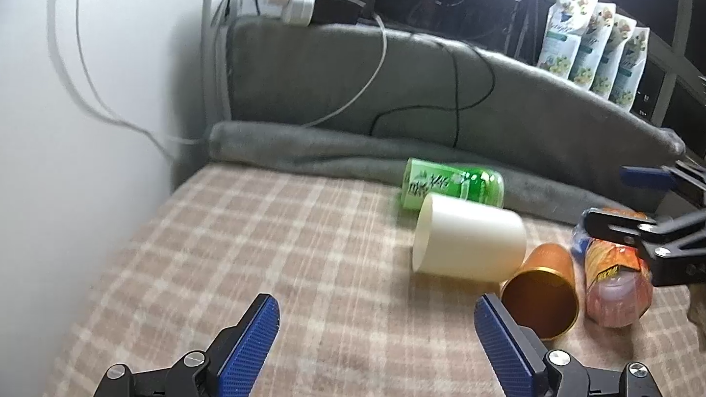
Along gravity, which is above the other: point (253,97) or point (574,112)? Point (574,112)
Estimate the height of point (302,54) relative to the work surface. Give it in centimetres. 14.8 centimetres
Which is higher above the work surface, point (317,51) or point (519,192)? Point (317,51)
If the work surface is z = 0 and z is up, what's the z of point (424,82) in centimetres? 13.6 centimetres
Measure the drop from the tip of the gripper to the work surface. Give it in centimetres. 9.4 centimetres
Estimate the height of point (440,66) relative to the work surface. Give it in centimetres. 16.1 centimetres
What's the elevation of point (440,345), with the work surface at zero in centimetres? 0.0 centimetres
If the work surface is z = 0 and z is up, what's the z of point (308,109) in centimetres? 7.0 centimetres
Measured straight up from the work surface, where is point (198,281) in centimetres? 0.0 centimetres
